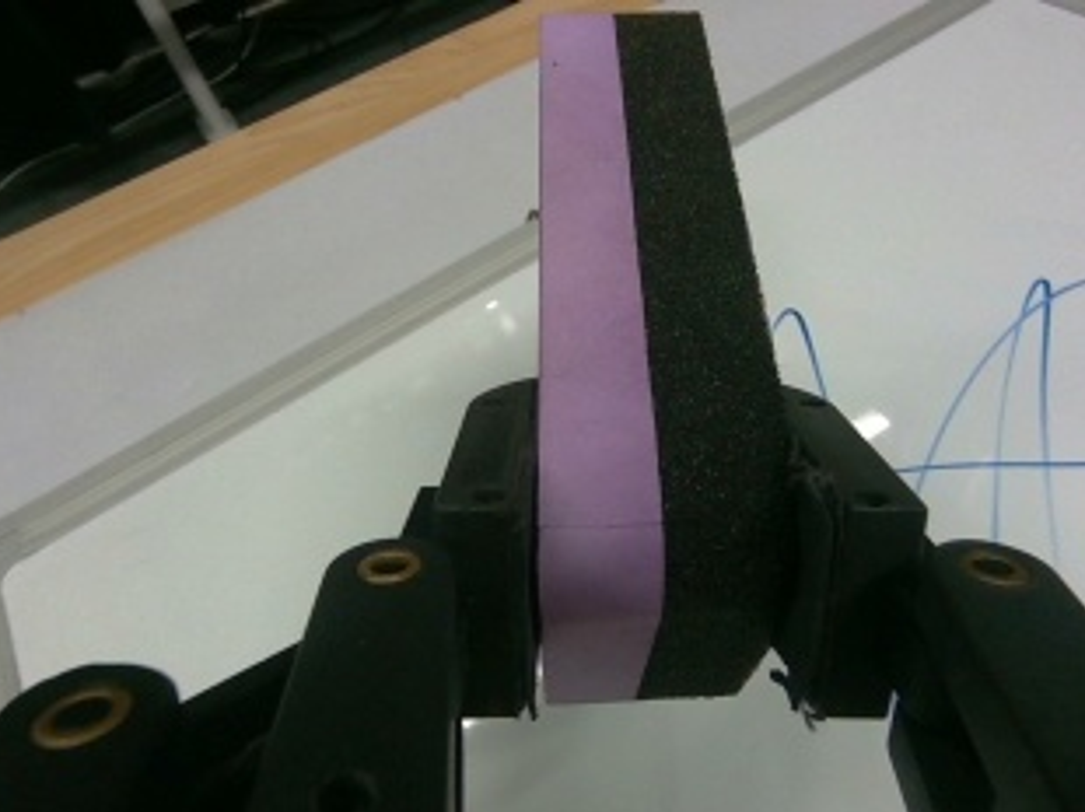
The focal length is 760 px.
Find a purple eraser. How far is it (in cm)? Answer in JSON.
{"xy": [603, 551], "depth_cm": 7.3}
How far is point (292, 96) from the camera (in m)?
1.604
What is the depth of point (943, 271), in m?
0.226
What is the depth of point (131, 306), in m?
0.283
